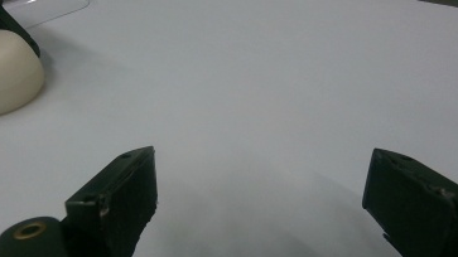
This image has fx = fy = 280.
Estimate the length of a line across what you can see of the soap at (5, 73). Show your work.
Real size ≈ 5.8 cm
Edges: (5, 30), (5, 112)
Size in pixels = 112 - 30 = 82 px
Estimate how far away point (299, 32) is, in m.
0.265
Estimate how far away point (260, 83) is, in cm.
20.8
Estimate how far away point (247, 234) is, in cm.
12.9
